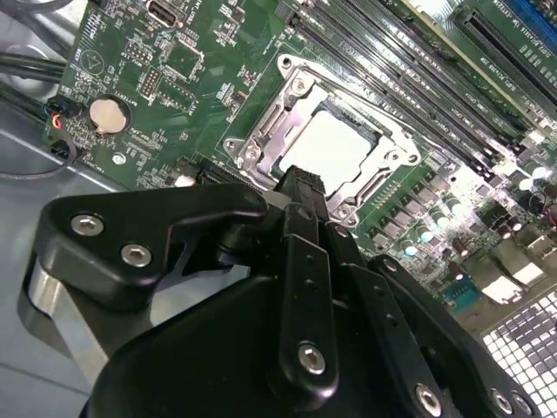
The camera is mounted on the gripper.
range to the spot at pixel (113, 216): 8.0 cm.
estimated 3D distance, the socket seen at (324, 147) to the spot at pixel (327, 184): 2.4 cm.
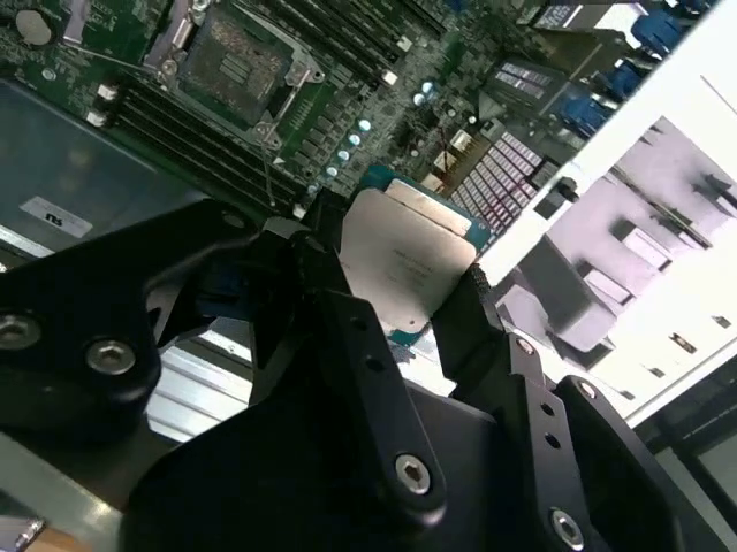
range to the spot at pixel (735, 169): 37.1 cm.
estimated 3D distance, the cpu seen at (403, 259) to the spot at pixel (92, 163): 26.5 cm.
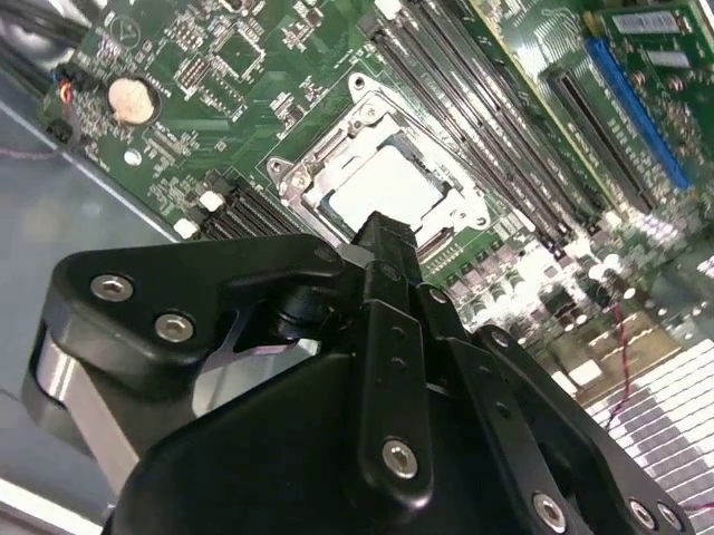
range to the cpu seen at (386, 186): 21.9 cm.
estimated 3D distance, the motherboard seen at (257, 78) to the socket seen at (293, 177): 4.8 cm.
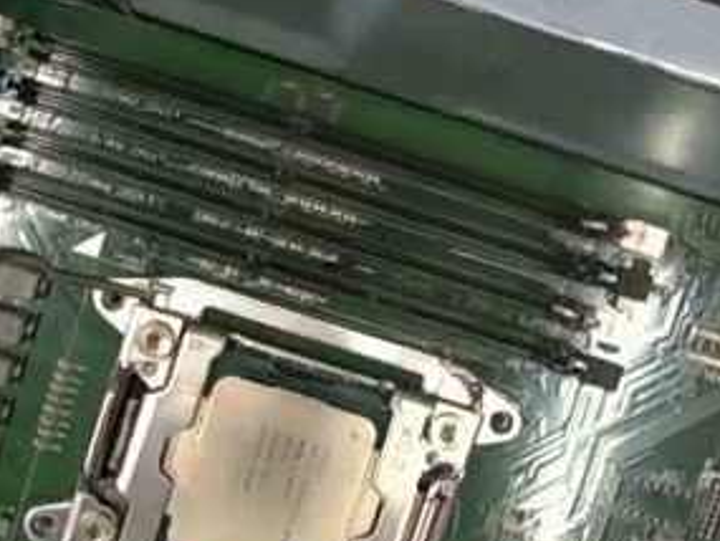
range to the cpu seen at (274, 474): 23.0 cm.
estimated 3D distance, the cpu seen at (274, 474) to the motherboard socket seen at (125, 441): 3.5 cm.
